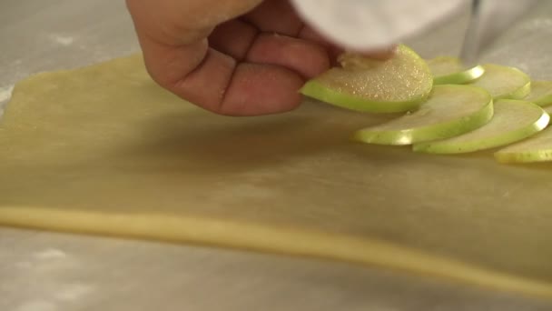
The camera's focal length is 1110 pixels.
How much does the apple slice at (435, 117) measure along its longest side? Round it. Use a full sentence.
End to end, the apple slice at (435, 117) spans about 6 centimetres.
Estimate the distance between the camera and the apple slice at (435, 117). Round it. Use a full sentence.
The camera is separated from the apple slice at (435, 117) by 47 centimetres.
